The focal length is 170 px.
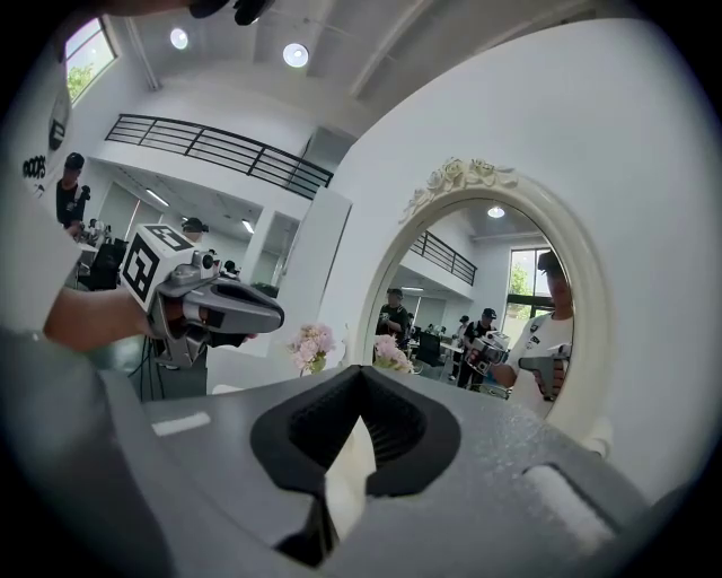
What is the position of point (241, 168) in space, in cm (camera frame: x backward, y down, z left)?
(-240.4, -212.9, 218.5)

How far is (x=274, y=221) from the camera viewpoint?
10.124 feet

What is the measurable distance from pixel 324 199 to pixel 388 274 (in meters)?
0.810

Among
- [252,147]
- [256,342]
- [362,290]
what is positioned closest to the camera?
[362,290]

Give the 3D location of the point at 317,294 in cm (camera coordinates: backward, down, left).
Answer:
(-102.4, 5.7, 26.6)

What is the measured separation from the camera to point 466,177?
27.0cm

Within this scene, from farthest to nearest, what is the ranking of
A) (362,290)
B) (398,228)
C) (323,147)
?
(323,147), (362,290), (398,228)

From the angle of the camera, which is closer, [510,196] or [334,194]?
[510,196]

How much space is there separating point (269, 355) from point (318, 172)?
11.296ft

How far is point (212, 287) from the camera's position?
0.527 feet

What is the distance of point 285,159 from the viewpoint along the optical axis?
2.750 m

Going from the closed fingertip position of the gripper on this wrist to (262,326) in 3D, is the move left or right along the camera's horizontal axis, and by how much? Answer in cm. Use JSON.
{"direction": "left", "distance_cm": 9.5}

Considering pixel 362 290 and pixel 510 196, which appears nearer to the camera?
pixel 510 196

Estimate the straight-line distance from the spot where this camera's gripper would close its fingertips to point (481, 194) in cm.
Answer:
35.6

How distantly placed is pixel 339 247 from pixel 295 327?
55.8cm

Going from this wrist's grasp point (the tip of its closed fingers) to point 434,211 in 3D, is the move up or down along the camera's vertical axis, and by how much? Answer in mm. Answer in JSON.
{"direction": "up", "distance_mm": 229}

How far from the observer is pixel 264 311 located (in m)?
0.159

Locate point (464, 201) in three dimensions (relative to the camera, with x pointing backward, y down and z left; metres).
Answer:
(-0.310, -0.176, -0.218)

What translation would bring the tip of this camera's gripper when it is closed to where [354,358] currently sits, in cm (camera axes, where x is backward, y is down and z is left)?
(-35.8, 15.7, 1.1)

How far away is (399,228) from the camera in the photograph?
0.442 meters

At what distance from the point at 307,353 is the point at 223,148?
408.1 centimetres

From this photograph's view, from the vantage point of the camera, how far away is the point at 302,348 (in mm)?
398

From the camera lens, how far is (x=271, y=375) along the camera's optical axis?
91.2 centimetres

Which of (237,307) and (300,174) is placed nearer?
(237,307)

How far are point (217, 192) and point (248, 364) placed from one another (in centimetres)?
318.1

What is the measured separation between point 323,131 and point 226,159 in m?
2.235

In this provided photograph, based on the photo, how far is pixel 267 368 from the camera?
90.4 centimetres
